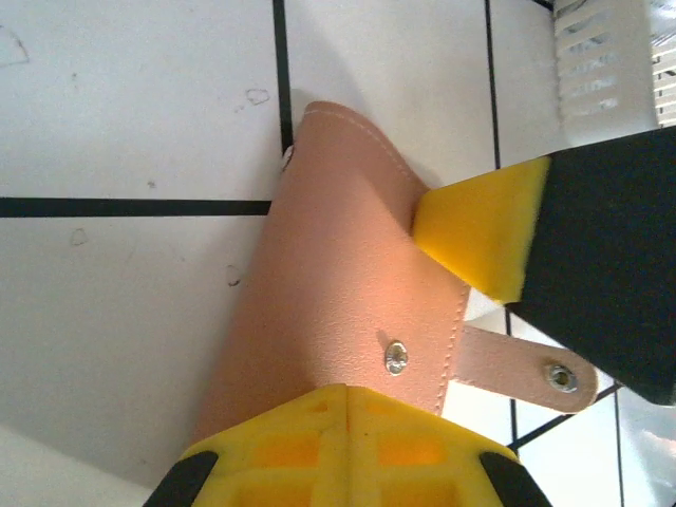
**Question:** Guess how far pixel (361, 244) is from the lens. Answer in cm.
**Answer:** 10.0 cm

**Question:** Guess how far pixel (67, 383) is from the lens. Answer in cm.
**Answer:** 8.5 cm

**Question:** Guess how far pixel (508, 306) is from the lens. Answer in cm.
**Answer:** 9.4 cm

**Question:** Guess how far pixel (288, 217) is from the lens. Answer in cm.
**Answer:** 9.8 cm

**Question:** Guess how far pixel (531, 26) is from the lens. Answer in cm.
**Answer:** 19.2 cm

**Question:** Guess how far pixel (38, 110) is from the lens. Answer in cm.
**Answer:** 8.4 cm

